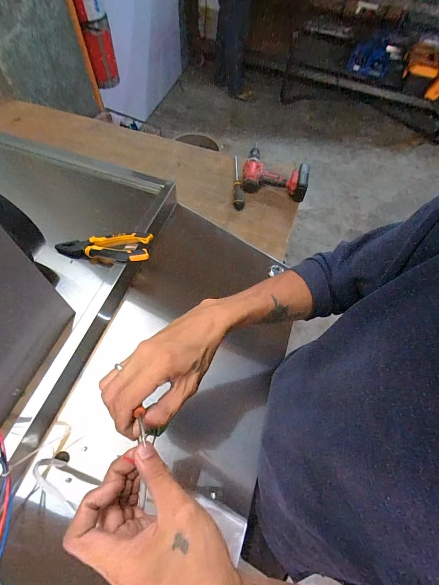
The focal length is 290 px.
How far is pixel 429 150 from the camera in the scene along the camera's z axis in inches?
87.53

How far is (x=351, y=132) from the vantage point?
88.27 inches

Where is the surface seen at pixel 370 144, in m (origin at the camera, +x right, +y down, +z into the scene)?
(1.146, -1.128, 2.222)

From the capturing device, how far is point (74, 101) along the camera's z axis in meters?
1.348

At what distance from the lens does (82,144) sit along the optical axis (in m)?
0.985

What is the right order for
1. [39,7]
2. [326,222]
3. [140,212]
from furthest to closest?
[326,222]
[39,7]
[140,212]

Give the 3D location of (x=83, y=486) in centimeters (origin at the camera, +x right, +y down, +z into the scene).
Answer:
(-21.6, 30.7, 46.3)

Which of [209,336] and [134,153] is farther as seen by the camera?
[134,153]

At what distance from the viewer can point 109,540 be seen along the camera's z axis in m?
0.220

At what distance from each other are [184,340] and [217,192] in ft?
2.408

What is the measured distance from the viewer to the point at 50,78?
47.33 inches

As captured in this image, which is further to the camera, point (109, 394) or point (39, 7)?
point (39, 7)

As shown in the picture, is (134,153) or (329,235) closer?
(134,153)

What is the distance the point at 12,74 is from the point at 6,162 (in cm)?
72.4

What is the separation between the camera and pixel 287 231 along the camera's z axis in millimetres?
877

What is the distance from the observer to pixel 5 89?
1083 millimetres

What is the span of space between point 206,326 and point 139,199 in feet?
1.271

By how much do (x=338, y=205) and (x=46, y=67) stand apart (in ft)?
5.526

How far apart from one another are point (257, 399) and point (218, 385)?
9.9cm

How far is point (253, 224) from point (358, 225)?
4.509 ft

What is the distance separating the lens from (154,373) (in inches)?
10.53

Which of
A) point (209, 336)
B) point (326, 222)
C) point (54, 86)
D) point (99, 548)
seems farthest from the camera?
point (326, 222)

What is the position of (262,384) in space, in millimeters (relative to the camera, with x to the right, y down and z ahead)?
(101, 215, 687)
